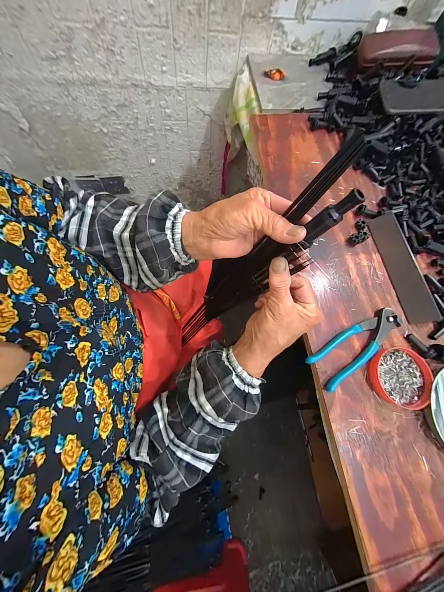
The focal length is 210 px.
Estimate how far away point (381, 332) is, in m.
0.301
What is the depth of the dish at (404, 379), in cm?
29.5
